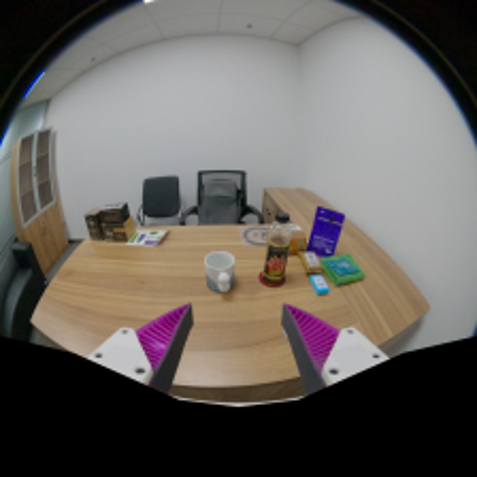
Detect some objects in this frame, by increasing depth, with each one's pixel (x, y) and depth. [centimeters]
plastic drink bottle: [277, 239]; 50.2 cm
blue small packet: [318, 282]; 56.2 cm
white gray mug: [220, 265]; 58.9 cm
blue small packet: [343, 267]; 61.3 cm
green package: [324, 262]; 64.7 cm
black brown box: [92, 218]; 68.5 cm
blue small packet: [326, 224]; 68.7 cm
black brown box: [118, 214]; 68.7 cm
black brown box: [122, 233]; 73.2 cm
white green booklet: [141, 237]; 80.7 cm
black chair: [222, 194]; 145.1 cm
black chair: [160, 194]; 162.4 cm

